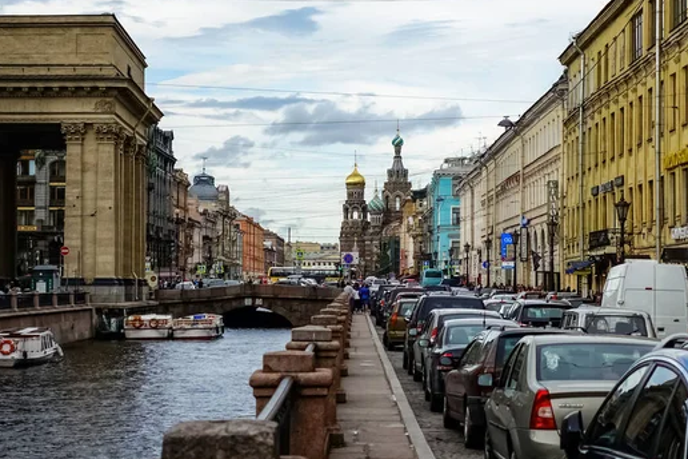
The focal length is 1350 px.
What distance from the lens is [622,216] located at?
4489 centimetres

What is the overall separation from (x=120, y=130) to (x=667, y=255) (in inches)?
1477

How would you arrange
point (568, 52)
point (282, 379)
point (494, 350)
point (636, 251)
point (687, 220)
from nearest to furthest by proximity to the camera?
point (282, 379) < point (494, 350) < point (687, 220) < point (636, 251) < point (568, 52)

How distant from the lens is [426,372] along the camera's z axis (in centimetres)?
2353

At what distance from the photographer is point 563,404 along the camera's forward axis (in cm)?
1156

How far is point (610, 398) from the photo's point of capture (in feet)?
25.3

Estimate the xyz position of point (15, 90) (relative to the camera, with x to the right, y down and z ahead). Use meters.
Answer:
(-17.62, -7.47, 72.13)

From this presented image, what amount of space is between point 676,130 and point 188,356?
834 inches

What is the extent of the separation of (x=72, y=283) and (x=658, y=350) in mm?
68538

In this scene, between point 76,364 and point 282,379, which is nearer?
point 282,379

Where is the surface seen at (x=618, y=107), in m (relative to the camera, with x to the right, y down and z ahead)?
(12.16, -5.41, 59.82)

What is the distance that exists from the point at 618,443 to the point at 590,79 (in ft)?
206

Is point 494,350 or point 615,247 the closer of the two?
point 494,350

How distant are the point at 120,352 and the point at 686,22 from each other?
26.6m

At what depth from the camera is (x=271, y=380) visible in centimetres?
965

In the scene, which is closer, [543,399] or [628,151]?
[543,399]

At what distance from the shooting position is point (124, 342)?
6629 centimetres

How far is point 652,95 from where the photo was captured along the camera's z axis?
5278 centimetres

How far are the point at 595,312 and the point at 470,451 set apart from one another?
7.98 metres

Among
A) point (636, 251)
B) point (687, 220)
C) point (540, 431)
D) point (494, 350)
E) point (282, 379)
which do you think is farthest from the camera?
point (636, 251)

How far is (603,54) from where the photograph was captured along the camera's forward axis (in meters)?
64.6

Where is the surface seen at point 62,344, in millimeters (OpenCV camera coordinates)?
(-12962, 5301, 61748)

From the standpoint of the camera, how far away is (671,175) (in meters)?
50.0
